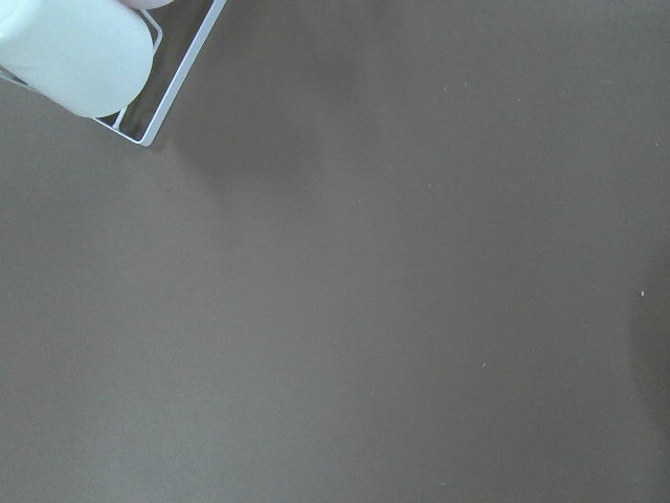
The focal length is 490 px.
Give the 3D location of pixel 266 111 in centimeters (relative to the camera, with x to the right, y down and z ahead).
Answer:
(-5.4, -11.2, 38.2)

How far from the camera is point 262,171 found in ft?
1.263

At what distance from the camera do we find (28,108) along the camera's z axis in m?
0.399

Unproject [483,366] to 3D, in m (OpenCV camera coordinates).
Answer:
(0.114, 0.087, 0.378)

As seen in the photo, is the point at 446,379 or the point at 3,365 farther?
the point at 3,365

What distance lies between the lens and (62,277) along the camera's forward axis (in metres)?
0.403

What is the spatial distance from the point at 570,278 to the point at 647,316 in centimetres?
6.4

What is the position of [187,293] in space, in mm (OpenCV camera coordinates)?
(-119, 32, 394)

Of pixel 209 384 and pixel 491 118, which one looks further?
pixel 209 384

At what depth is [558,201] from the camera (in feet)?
1.205

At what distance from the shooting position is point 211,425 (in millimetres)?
398

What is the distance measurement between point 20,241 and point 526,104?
42.0 centimetres

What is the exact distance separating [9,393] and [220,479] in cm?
19.4

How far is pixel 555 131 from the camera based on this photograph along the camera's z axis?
1.198 ft

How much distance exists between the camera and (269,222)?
15.21 inches

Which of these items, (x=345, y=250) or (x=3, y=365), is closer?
(x=345, y=250)

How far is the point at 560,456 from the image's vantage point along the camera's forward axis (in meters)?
0.376

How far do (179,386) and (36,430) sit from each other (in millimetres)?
134

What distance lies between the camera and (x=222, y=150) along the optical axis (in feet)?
1.269

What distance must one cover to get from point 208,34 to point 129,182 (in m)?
0.134

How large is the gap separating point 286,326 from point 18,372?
0.234 m
